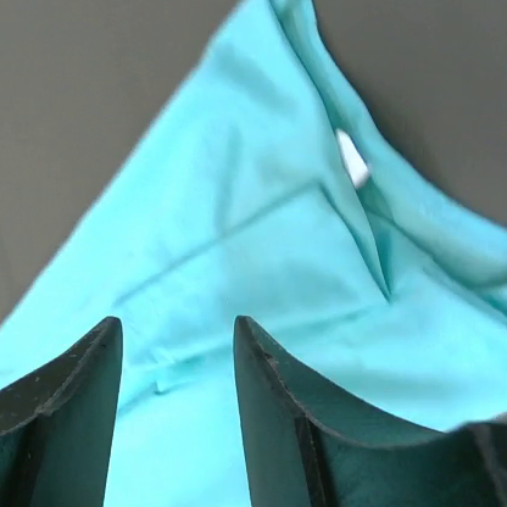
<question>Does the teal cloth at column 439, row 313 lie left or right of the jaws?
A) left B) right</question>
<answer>B</answer>
